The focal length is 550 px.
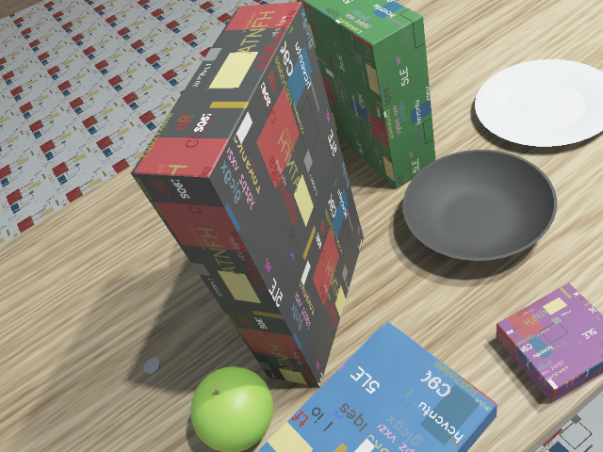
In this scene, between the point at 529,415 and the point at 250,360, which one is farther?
the point at 250,360

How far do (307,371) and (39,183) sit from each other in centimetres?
203.5

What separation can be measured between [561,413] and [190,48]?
247.7 centimetres

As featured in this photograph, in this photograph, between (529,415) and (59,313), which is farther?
(59,313)

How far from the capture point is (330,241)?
1.733 ft

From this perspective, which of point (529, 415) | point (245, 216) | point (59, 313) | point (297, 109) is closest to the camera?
point (245, 216)

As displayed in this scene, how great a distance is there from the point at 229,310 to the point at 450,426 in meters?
0.205

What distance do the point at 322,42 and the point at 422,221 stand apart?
0.231 m

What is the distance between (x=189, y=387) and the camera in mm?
571

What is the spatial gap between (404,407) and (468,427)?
54 millimetres

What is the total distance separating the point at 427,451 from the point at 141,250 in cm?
43.3

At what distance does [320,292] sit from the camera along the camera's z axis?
51.5 cm

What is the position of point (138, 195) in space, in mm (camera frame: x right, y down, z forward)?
(-232, -43, 787)

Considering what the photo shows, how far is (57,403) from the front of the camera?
598 millimetres

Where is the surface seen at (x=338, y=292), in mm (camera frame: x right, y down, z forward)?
(38, 68, 566)

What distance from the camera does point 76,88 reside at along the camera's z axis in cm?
263.4

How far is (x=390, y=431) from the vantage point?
46.5 centimetres

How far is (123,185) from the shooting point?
31.83 inches

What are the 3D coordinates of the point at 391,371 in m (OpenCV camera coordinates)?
(0.081, 0.131, 0.498)

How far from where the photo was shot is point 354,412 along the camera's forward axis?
483mm

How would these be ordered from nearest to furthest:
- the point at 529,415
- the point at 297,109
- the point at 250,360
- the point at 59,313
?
the point at 297,109, the point at 529,415, the point at 250,360, the point at 59,313

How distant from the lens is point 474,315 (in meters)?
0.544
